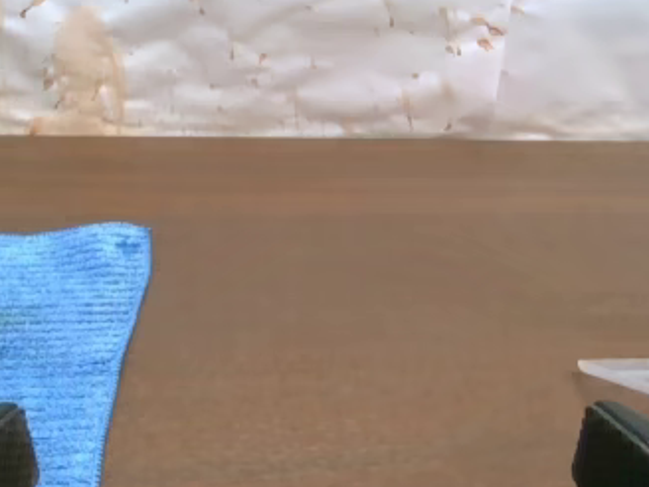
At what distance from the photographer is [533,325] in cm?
40.6

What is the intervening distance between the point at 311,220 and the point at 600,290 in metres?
0.21

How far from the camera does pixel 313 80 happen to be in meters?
0.60

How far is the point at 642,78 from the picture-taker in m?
0.65

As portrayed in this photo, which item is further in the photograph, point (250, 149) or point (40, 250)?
point (250, 149)

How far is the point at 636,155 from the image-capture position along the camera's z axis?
64.2 centimetres

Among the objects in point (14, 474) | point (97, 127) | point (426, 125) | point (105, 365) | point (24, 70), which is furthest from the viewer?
point (426, 125)

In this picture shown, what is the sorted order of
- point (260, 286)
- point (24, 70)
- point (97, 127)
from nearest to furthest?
point (260, 286)
point (24, 70)
point (97, 127)

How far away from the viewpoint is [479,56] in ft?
2.00

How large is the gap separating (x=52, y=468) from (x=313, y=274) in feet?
0.66

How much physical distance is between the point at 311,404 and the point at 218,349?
0.06 metres

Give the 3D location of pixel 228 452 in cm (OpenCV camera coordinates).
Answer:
(-4.5, 9.8, 30.5)

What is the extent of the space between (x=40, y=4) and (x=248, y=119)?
0.21 meters

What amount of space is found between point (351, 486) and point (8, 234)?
29.7 cm

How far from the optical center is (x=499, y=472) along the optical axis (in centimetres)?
31.2

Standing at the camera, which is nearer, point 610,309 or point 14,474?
point 14,474

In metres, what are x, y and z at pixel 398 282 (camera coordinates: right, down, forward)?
(0.049, 0.025, 0.433)

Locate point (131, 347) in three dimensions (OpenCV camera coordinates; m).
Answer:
(-0.108, 0.058, 0.358)

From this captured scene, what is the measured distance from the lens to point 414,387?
353mm

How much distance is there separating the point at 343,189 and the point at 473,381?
0.23m

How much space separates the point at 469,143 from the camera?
0.64 meters

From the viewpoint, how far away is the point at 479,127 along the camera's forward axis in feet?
2.12

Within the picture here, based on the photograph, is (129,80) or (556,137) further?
(556,137)
